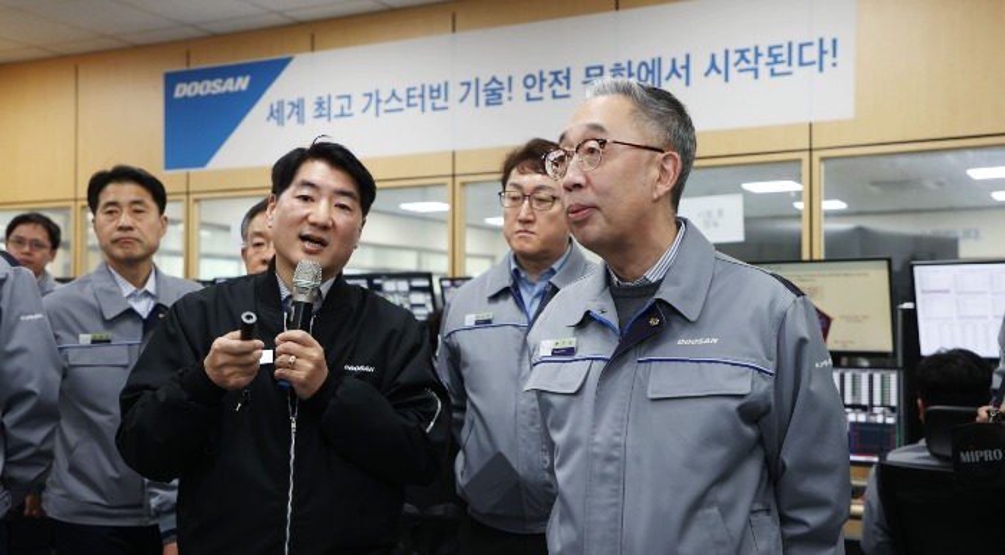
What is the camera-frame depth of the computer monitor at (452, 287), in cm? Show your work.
Edges: (439, 278), (472, 278)
Actual span parallel to the image plane ≈ 16.9 cm
Apparent span = 472 - 439 = 33 px
Focal length ≈ 900 px
Depth = focal length × actual span / apparent span = 900 × 16.9 / 33 = 460.9 cm
